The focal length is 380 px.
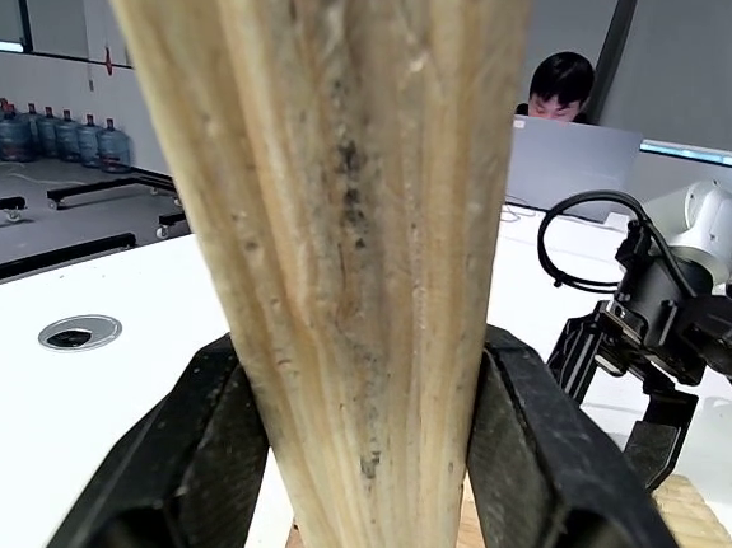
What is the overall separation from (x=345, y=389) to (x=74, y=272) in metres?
0.415

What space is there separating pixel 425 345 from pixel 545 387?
2.1cm

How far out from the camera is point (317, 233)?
2.09 inches

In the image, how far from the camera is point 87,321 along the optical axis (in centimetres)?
31.4

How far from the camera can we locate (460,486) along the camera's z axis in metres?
0.080

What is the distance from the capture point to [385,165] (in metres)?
0.051

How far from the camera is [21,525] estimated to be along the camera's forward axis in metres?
0.172

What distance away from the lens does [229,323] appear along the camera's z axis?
6.0cm

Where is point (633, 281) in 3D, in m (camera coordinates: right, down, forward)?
(0.168, 0.005, 0.239)

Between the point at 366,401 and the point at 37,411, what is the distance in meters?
0.264

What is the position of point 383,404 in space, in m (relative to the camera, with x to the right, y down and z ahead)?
(0.003, 0.023, 0.065)

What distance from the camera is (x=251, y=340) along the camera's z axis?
0.061 metres

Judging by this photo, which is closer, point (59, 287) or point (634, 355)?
point (634, 355)

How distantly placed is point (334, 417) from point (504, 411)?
0.029m

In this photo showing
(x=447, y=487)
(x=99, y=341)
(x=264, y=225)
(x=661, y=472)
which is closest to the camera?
(x=264, y=225)

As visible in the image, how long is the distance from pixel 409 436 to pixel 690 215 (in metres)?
0.277

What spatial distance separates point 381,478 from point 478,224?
0.053 m

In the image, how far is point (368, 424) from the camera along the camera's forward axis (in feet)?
0.220

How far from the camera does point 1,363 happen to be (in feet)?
0.850

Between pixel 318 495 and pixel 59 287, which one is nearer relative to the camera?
pixel 318 495

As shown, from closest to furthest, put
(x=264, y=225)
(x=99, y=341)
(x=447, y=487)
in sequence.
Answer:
(x=264, y=225)
(x=447, y=487)
(x=99, y=341)

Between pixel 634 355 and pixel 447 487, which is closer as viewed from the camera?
pixel 447 487

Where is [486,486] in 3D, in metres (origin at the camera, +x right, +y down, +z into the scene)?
(0.022, 0.038, 0.067)
